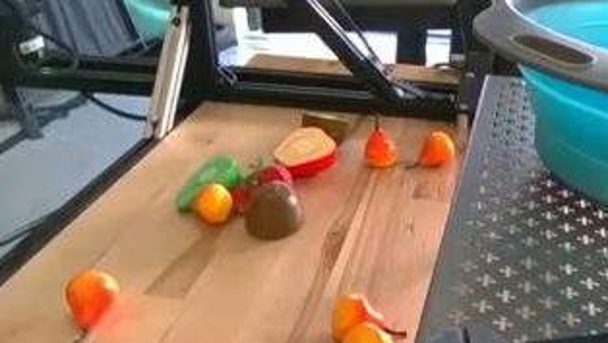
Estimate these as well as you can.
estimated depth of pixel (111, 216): 55.8 cm
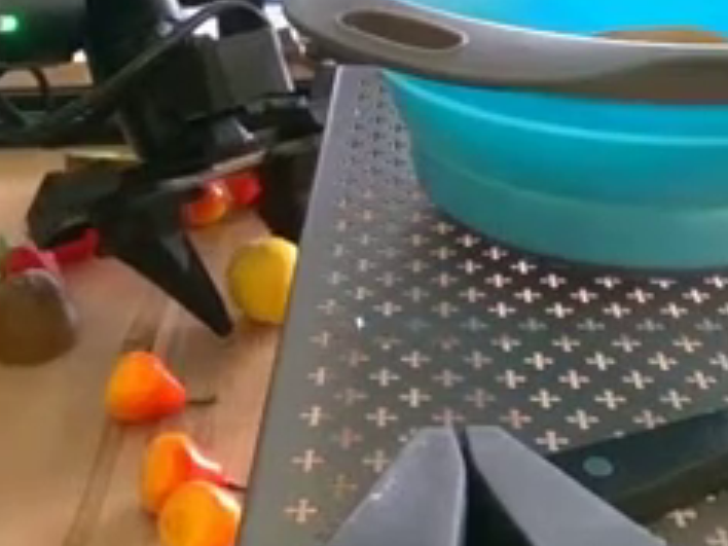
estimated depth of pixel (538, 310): 27.5 cm
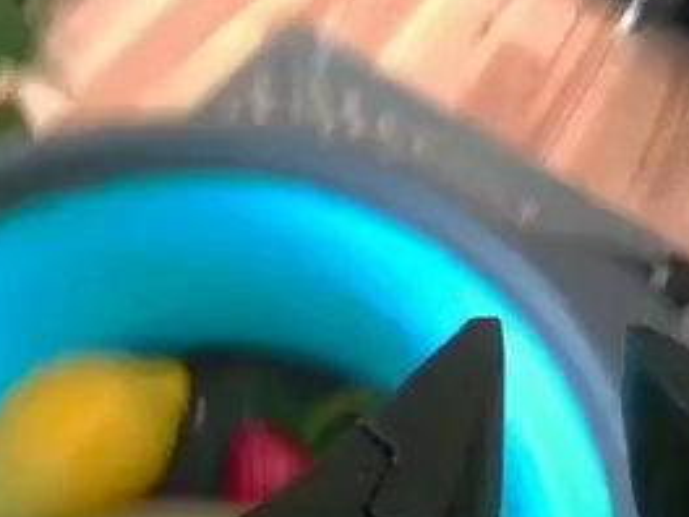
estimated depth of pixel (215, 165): 22.4 cm
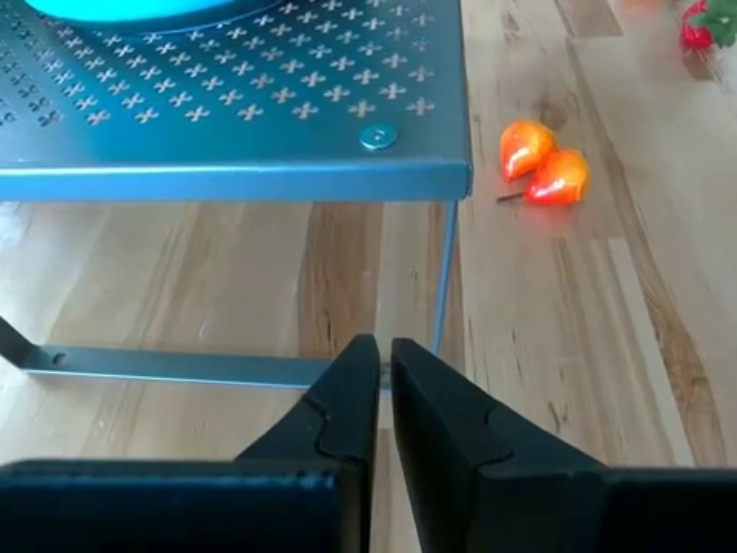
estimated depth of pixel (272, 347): 24.9 cm
